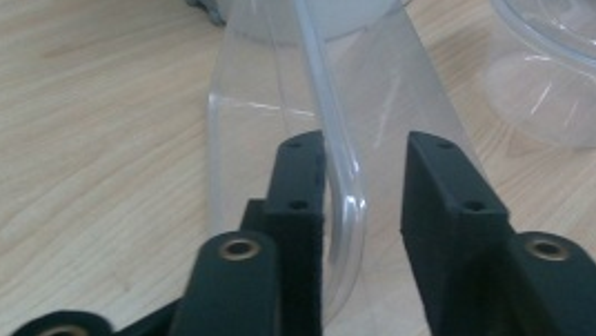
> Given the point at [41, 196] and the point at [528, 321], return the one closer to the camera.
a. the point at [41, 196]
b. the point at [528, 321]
b
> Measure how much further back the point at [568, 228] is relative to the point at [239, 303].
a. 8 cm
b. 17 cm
b
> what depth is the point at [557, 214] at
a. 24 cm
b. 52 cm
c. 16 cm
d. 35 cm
a
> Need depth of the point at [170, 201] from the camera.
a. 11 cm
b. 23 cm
b
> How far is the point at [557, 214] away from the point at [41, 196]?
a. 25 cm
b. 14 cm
a
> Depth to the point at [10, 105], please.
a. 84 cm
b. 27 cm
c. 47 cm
b
